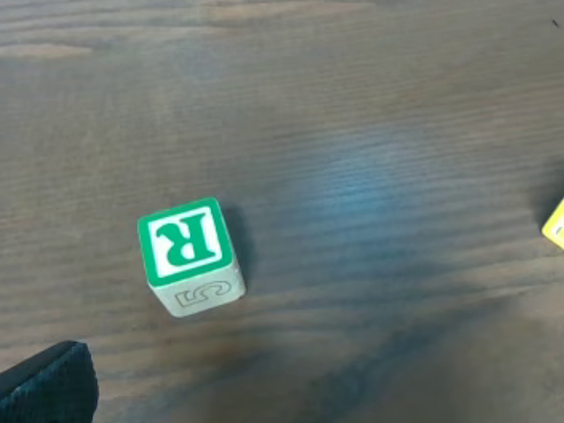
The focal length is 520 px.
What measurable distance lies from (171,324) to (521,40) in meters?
0.23

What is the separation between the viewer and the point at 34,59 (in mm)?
288

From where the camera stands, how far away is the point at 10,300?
0.710ft

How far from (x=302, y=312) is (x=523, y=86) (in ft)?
0.53

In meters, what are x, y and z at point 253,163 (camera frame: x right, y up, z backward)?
(-0.013, 0.022, -0.241)

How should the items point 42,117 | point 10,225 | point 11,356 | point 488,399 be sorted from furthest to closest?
point 42,117, point 10,225, point 11,356, point 488,399

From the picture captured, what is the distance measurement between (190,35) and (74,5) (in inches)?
3.07

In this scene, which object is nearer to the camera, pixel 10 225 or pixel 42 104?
pixel 10 225

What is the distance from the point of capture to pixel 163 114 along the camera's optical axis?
26.1 centimetres

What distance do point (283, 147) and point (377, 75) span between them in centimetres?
6.6

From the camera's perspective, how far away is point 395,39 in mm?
276

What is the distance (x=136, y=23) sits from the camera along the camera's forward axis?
298 mm

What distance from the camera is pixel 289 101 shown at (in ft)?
0.85

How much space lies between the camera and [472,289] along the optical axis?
0.659ft

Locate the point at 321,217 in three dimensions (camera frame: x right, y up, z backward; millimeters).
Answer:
(18, -3, -223)

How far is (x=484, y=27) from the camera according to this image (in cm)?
27.6

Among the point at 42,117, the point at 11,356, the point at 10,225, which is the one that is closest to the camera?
the point at 11,356

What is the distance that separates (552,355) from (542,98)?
0.13 meters

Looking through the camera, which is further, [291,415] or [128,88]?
[128,88]

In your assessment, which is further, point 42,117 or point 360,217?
point 42,117

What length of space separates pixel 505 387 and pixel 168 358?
12.3 centimetres

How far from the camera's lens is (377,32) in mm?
279

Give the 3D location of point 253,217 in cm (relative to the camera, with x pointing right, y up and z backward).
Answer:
(-1.2, -0.3, -22.6)
